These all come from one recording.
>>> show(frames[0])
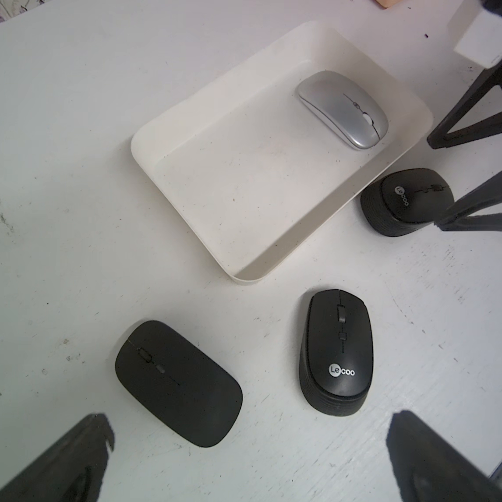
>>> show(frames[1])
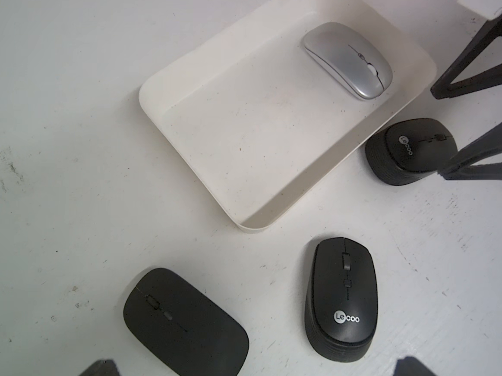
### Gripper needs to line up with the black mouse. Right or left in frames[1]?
Right

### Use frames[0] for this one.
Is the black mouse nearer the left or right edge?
Right

